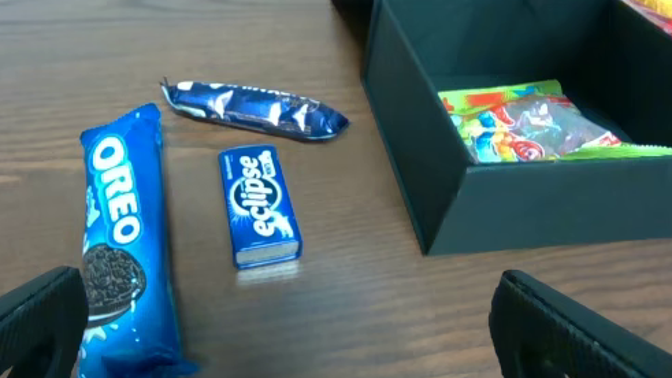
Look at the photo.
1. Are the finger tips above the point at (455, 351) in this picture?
Yes.
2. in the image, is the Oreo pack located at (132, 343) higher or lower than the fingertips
The Oreo pack located at (132, 343) is lower in the image.
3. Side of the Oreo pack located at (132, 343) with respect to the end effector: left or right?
It's left for the Oreo pack located at (132, 343).
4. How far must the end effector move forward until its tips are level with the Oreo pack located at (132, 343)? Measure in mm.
Roughly 58 mm ahead of the tips.
